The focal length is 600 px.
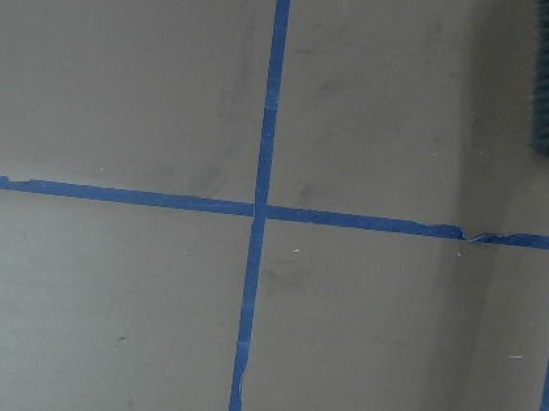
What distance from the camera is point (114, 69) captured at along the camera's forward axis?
1.455 ft

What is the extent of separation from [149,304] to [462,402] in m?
0.254

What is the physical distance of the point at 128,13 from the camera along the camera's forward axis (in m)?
0.441

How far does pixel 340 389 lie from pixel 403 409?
0.052 m

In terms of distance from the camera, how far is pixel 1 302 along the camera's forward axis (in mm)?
451

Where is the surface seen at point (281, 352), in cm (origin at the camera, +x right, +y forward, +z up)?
(0.5, 46.5, -11.4)

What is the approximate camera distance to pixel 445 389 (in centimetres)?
47.4

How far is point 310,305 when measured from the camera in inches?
18.27

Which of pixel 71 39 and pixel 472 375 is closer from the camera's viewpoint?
pixel 71 39

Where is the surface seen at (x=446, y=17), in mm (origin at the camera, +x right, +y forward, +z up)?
(125, 454, 137)

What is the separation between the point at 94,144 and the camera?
1.465ft

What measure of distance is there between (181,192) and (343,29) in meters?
0.169

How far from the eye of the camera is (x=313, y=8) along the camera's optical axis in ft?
1.471

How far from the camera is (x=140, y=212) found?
17.79 inches

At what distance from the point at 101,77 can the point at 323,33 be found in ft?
0.547

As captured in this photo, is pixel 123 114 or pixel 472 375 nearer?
pixel 123 114

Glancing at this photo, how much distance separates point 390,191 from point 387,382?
0.149 m

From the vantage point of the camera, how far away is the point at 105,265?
1.487ft

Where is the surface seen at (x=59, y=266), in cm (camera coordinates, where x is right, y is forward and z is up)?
(-16.4, 45.2, -4.7)

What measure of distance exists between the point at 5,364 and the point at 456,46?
0.418 meters
